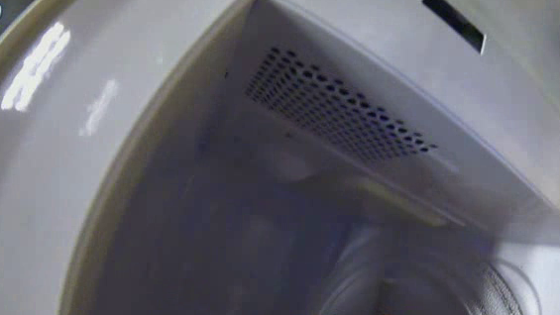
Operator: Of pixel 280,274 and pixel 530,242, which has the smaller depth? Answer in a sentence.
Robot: Pixel 530,242 is closer.
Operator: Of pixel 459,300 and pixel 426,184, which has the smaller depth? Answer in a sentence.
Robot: Pixel 426,184 is closer.
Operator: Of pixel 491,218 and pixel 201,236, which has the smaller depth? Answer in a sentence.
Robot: Pixel 491,218 is closer.
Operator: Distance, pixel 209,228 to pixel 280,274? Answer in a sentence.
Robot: It comes to 2.6 in.
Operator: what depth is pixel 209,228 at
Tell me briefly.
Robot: 8.4 in.
